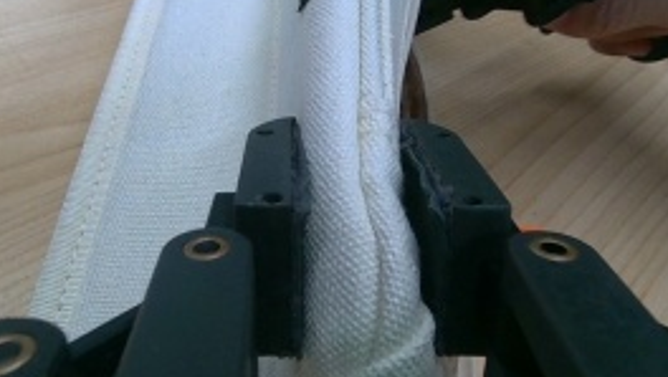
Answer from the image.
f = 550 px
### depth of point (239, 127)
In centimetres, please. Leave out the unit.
19.3

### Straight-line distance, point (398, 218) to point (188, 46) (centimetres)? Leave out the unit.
14.9

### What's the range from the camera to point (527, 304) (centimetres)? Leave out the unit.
6.9

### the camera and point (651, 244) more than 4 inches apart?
Yes.

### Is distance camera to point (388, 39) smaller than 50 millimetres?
No.

